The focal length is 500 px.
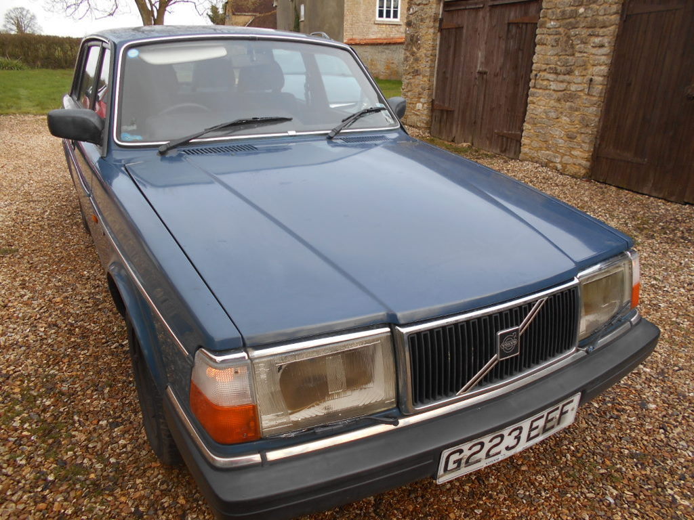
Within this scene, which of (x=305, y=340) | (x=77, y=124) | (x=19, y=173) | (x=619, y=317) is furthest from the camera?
(x=19, y=173)

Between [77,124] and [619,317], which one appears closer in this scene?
[619,317]

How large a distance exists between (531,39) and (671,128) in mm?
2628

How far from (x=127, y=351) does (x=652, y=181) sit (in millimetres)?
6047

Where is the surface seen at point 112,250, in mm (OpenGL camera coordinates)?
(-1059, 44, -2236)

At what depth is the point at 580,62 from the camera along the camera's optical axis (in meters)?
6.56

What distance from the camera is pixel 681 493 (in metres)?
2.06

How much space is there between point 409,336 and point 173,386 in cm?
76

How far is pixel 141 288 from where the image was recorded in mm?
1758

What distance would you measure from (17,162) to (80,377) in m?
6.64

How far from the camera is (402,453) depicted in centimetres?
144

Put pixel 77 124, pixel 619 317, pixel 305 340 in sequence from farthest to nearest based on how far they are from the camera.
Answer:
pixel 77 124
pixel 619 317
pixel 305 340

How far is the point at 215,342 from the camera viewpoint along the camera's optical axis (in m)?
1.31

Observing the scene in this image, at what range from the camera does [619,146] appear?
248 inches

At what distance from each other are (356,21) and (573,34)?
20.5 meters

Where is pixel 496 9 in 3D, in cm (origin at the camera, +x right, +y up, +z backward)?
(237, 397, -787)

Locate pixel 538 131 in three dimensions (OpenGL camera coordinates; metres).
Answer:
(2.84, 1.91, -7.36)

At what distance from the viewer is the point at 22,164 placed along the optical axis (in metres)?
7.63

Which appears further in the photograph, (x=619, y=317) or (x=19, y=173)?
(x=19, y=173)

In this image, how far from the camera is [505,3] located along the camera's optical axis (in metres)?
7.64

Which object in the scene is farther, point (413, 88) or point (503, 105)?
point (413, 88)

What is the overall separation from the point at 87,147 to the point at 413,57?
8.24m

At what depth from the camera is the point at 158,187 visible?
2.12 metres
